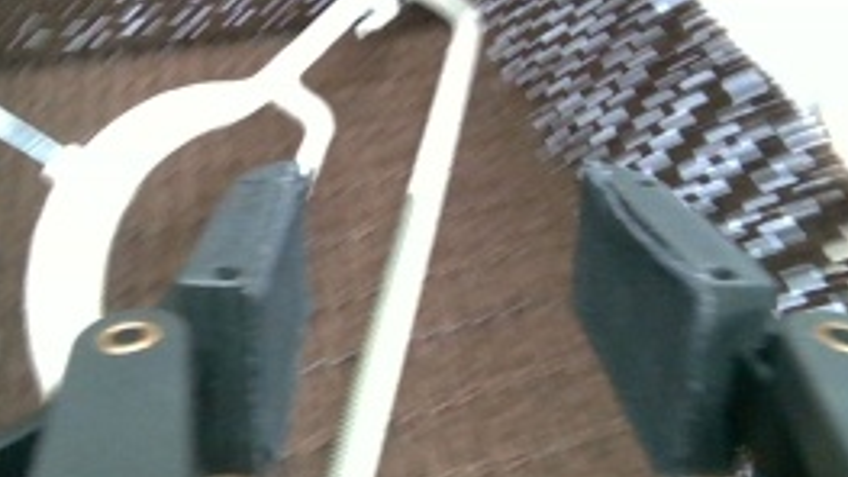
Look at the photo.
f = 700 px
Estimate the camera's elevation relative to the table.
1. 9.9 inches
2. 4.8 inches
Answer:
1
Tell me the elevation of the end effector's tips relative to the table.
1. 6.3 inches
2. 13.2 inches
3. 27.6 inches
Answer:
1
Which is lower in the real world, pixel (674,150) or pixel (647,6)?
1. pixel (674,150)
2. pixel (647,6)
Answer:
1
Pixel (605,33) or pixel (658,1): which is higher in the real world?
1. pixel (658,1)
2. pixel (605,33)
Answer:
1
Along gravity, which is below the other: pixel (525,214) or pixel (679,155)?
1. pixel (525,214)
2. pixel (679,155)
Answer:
1
